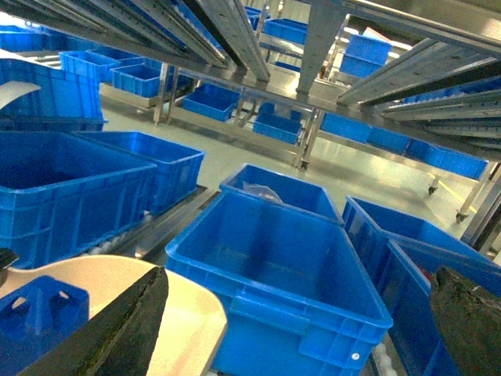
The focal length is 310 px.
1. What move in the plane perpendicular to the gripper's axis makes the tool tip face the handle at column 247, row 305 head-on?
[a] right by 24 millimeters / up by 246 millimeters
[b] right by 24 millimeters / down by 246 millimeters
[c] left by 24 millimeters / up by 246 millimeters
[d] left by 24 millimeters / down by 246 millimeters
[d]
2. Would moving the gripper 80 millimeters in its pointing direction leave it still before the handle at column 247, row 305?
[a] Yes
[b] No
[a]
